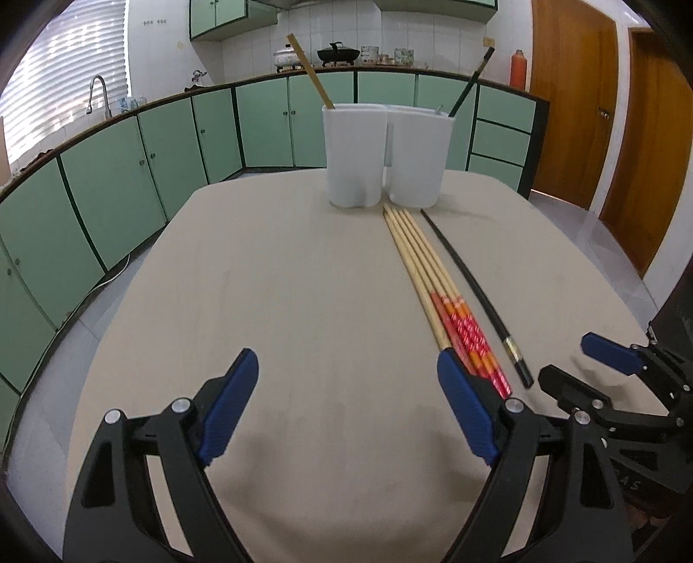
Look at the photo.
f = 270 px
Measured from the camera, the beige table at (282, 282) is 22 cm away.
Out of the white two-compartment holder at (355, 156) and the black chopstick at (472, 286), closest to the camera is the black chopstick.
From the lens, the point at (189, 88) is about 121 cm away.
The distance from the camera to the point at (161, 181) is 116 cm.
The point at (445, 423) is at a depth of 13 cm.
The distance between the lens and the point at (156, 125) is 97 cm.
